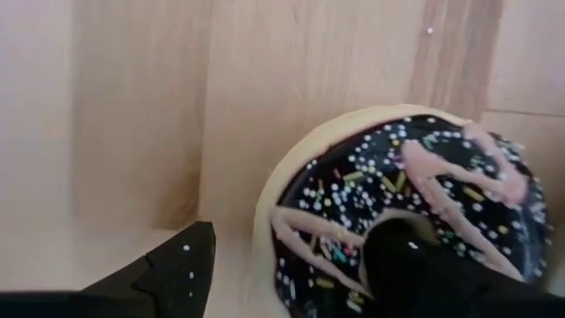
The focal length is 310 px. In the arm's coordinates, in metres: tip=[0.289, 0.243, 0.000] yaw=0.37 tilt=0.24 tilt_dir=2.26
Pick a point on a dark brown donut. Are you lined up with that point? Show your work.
Dark brown donut: pixel (341, 198)
Going straight down, the gripper lands at: (288, 227)
Gap right in the image ≈ 0.014 m
Gap up in the image ≈ 0.016 m
Image right, in the arm's axes = (cos(yaw), sin(yaw)) = (cos(0.37), sin(0.37)) = (0.932, 0.362)
Image up, in the arm's axes = (-sin(yaw), cos(yaw)) = (-0.362, 0.932)
Move = gap right · image right + gap up · image up = 0.014 · (0.932, 0.362) + 0.016 · (-0.362, 0.932) = (0.007, 0.020) m
Target = tip + move = (0.289, 0.243) + (0.007, 0.020) = (0.296, 0.263) m
Length of the move = √(0.007² + 0.020²) = 0.021 m
Lined up (within 0.02 m)? 0.021 ≥ 0.02, so no
